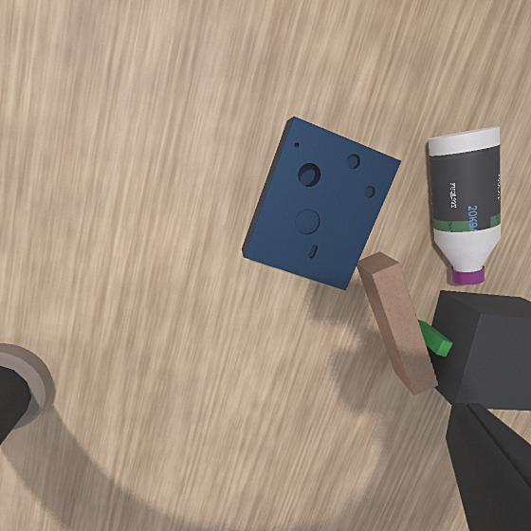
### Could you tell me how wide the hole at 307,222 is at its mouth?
2.3 cm.

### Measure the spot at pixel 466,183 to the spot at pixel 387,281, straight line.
11.0 cm.

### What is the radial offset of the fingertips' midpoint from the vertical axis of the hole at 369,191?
8.4 cm.

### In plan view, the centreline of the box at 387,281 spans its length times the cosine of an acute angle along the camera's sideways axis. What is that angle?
67 degrees.

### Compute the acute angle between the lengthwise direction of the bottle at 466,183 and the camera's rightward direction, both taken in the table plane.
79 degrees.

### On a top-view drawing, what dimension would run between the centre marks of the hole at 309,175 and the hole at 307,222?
4.2 cm.

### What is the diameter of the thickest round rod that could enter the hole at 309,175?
2.1 cm.

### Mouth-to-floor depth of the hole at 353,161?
0.7 cm.

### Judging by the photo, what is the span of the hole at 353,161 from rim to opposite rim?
1.3 cm.

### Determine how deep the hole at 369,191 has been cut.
0.5 cm.

